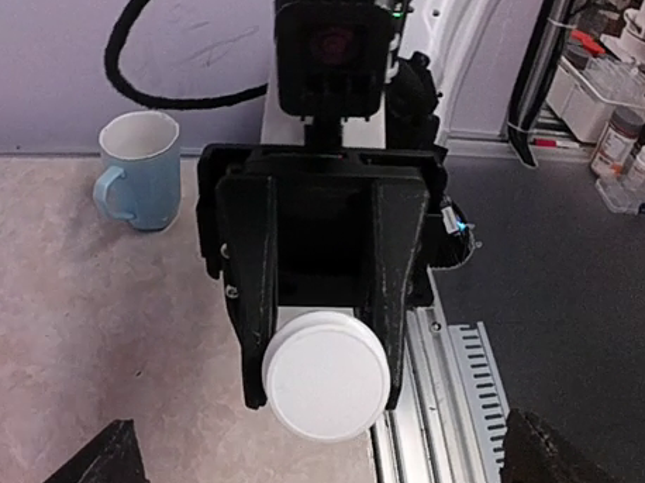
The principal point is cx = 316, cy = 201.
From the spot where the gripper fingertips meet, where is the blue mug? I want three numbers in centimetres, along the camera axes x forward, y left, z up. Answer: (37.0, 17.5, 6.5)
